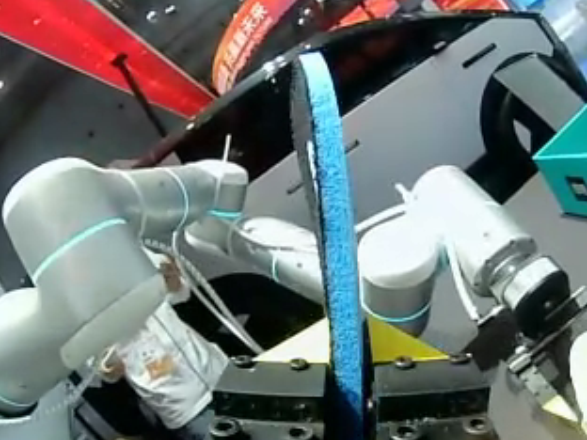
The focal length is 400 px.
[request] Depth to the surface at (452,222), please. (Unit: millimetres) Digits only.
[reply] 461
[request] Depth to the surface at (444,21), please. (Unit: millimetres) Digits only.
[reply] 2449
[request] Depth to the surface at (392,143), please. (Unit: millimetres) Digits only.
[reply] 2566
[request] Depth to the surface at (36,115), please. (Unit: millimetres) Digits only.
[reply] 5550
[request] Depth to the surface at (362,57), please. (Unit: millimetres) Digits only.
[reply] 2541
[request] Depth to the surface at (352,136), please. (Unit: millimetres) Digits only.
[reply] 2567
